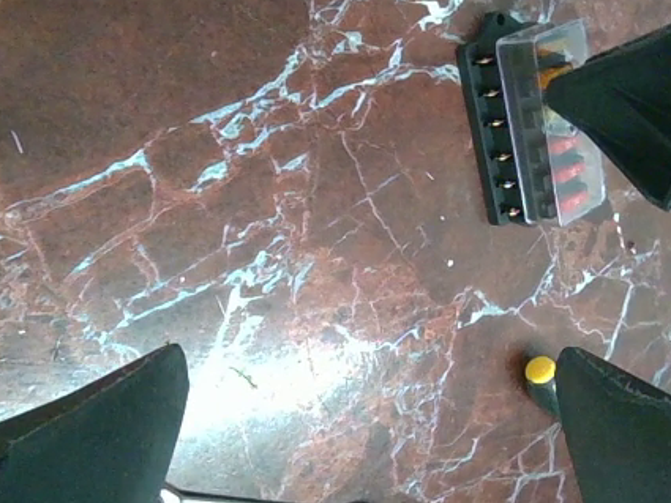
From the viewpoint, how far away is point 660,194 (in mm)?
223

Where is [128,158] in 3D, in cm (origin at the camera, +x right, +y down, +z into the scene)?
(-7.4, -3.3, 22.8)

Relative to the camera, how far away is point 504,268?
0.339 metres

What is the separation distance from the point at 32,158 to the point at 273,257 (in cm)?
9.8

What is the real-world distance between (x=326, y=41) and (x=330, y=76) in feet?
0.045

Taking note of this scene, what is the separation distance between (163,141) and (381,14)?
110mm

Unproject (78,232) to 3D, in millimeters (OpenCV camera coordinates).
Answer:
(-91, -7, 224)

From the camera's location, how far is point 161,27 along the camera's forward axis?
8.89 inches

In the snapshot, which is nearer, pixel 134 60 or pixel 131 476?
pixel 131 476

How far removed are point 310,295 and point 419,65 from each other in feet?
0.383

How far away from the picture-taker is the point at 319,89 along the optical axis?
0.262 m

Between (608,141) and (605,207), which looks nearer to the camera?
(608,141)

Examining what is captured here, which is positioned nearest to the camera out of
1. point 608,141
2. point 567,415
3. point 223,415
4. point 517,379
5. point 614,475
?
point 614,475

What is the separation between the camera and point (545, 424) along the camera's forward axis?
385mm

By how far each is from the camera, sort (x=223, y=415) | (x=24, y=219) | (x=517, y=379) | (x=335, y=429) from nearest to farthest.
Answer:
(x=24, y=219), (x=223, y=415), (x=335, y=429), (x=517, y=379)

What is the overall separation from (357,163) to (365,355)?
0.093m

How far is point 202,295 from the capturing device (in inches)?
9.91

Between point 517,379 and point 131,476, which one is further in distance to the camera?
point 517,379

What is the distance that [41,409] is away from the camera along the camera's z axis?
4.15 inches

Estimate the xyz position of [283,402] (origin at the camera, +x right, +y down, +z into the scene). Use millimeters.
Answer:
(-23, 69, 280)

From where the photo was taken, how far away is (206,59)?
0.773 feet

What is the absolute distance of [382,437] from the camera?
1.035 feet

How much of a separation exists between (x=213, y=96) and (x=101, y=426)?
6.29 inches
